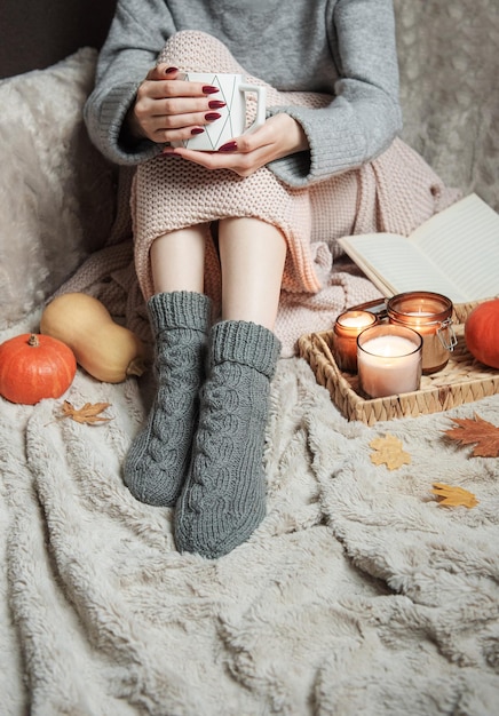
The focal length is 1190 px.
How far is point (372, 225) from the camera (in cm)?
169.0
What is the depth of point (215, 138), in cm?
135.7
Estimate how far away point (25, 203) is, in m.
1.59
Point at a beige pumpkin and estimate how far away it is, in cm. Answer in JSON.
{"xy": [94, 337], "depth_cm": 153.4}
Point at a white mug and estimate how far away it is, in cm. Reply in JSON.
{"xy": [227, 112], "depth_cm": 134.2}
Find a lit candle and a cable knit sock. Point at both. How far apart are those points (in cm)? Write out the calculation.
Lit candle: at (426, 324), depth ≈ 142.5 cm
Cable knit sock: at (228, 444), depth ≈ 130.7 cm
Offset across the image ≈ 27.2 cm
Depth offset = 142.5 - 130.7 = 11.8 cm
Distance = sqrt(offset across the image^2 + depth offset^2) = sqrt(27.2^2 + 11.8^2) = 29.6 cm
